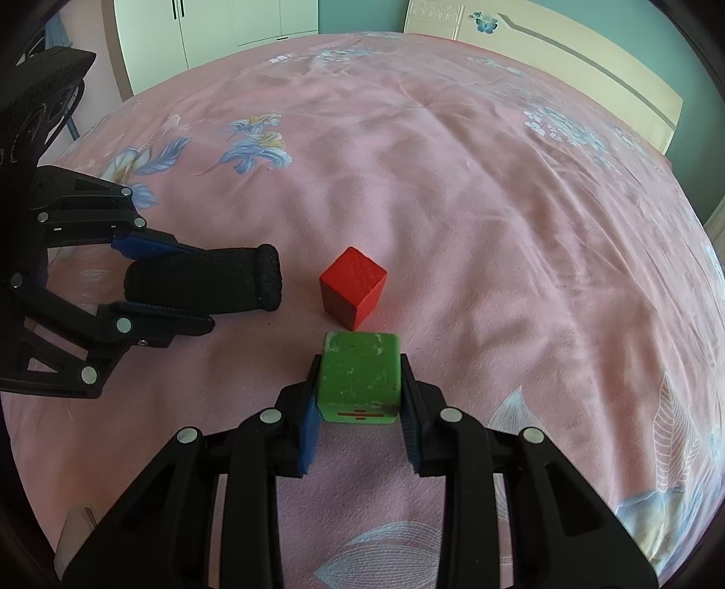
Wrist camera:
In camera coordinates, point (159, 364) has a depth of 11.3 centimeters.
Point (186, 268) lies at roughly 11.1 centimeters from the camera.
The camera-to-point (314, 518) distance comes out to 8.4 centimeters.
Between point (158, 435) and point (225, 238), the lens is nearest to point (158, 435).
